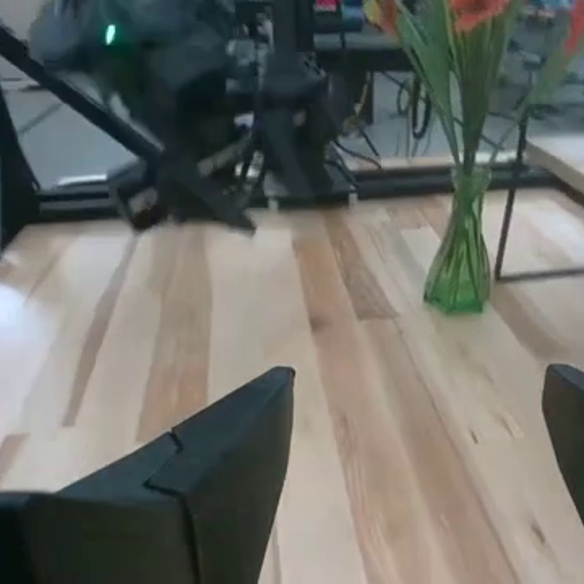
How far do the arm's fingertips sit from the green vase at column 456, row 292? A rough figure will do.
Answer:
approx 15 in
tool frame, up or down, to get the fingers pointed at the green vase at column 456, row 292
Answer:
down
